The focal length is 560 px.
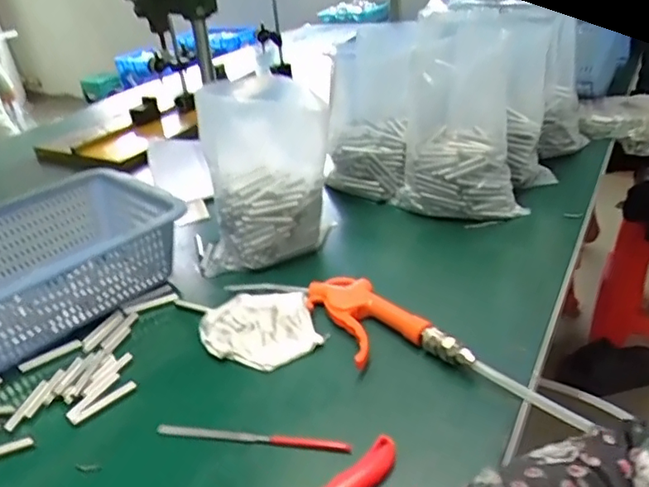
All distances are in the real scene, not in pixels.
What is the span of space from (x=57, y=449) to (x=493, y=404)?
358 mm

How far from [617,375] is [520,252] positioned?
1.058 m

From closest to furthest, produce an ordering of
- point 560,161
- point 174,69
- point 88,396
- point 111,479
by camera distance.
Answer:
point 111,479, point 88,396, point 560,161, point 174,69

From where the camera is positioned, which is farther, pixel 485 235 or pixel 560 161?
pixel 560 161

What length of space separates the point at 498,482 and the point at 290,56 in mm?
1937

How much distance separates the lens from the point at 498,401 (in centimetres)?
45.8

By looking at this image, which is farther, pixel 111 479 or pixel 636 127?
pixel 636 127

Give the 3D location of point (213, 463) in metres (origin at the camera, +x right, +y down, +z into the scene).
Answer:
(-0.085, 0.168, 0.428)

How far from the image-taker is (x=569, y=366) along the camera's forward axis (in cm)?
153.0

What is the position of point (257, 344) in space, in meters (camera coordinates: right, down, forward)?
(-0.063, 0.096, 0.534)

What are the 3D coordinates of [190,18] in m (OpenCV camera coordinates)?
(-0.270, -0.453, 1.130)

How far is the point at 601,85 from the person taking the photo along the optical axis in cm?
97.1

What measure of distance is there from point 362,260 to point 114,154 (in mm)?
683

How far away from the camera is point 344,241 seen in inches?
34.20

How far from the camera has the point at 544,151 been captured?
0.864 metres

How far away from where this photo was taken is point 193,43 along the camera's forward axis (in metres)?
1.201

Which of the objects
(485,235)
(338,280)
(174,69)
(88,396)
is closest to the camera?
(88,396)

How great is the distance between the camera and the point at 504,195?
721mm

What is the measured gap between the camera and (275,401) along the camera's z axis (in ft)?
1.553

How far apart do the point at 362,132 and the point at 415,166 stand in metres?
0.124

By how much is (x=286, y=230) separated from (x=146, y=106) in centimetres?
72.5

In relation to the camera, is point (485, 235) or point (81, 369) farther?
point (485, 235)

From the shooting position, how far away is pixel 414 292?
0.867 meters
